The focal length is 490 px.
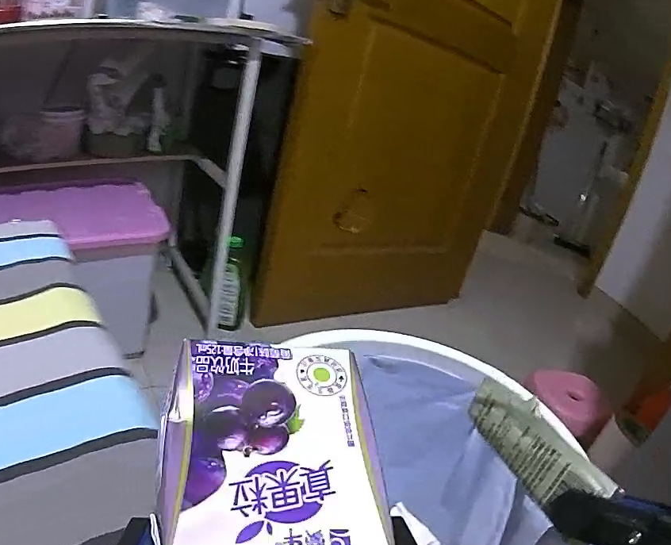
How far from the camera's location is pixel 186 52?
117.7 cm

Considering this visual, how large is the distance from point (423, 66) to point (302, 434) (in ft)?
3.963

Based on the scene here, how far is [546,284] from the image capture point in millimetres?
2326

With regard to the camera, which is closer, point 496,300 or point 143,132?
point 143,132

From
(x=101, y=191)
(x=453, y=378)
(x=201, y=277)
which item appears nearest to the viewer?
(x=453, y=378)

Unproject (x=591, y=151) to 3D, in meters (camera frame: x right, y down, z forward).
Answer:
(1.862, -0.990, 3.166)

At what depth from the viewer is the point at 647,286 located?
215.2 cm

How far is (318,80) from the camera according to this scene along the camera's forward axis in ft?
3.302

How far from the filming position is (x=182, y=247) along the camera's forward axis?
1.384m

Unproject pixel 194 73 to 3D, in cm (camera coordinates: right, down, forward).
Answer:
(-35.1, -55.8, 121.0)

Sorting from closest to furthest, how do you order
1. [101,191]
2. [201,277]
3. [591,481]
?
[591,481], [101,191], [201,277]

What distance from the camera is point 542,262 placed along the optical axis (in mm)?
2680

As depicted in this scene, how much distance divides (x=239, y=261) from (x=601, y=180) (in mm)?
3154

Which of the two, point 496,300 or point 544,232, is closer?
point 496,300

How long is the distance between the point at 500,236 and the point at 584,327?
3.142ft

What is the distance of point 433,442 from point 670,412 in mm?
485

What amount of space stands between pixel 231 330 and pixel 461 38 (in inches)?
38.73

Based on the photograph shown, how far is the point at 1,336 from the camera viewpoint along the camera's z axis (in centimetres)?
24.7

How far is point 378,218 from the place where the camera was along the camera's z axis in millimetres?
1317

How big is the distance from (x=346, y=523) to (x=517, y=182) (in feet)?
9.833

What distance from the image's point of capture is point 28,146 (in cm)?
94.7

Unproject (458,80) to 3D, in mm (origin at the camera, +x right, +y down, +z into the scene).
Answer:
(339, -539, 1240)

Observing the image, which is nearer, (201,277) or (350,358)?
(350,358)
